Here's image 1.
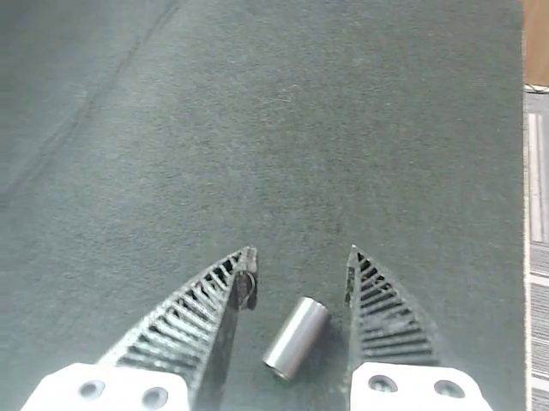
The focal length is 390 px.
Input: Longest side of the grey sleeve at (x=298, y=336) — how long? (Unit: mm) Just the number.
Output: 34
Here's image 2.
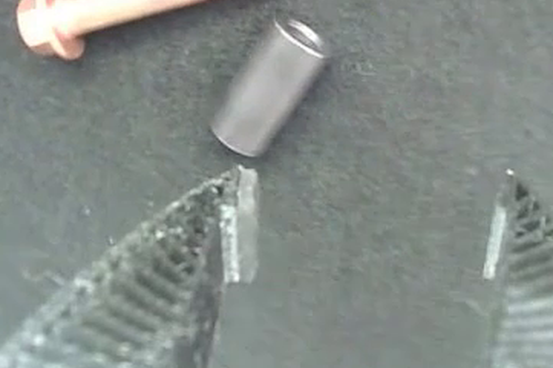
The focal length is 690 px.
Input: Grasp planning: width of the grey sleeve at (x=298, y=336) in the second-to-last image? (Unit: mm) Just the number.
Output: 15
